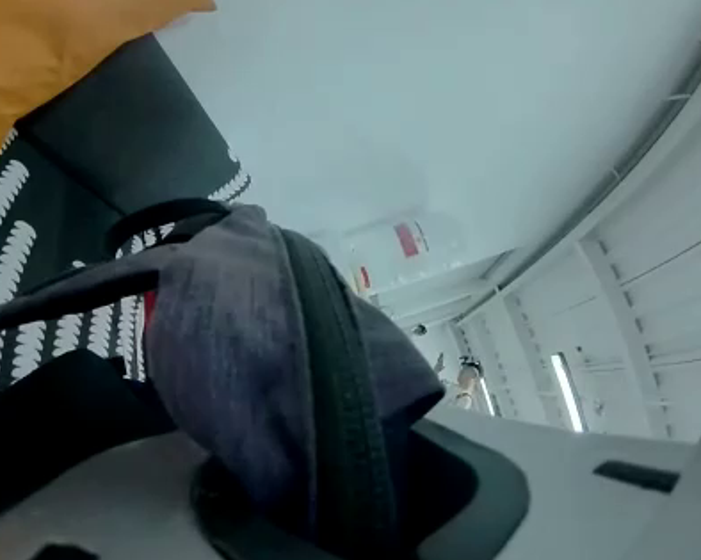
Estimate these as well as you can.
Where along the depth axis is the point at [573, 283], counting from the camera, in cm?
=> The camera is 231.4 cm from the point at [573, 283].
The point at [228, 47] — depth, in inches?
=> I'd say 15.6 in.
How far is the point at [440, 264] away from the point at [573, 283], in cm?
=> Best guess: 228.9 cm.
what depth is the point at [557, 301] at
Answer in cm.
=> 266.7 cm, roughly.
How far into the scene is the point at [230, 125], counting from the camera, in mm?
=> The camera is 568 mm from the point at [230, 125].
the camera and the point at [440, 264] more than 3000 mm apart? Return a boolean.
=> false
